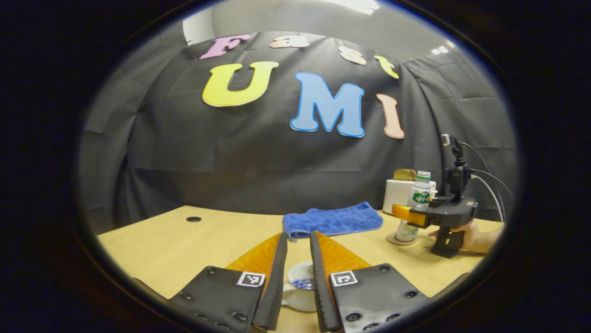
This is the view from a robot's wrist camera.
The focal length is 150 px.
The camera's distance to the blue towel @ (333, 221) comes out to 434 millimetres.
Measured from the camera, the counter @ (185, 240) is 253 millimetres away.
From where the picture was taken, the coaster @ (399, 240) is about 290 millimetres away.
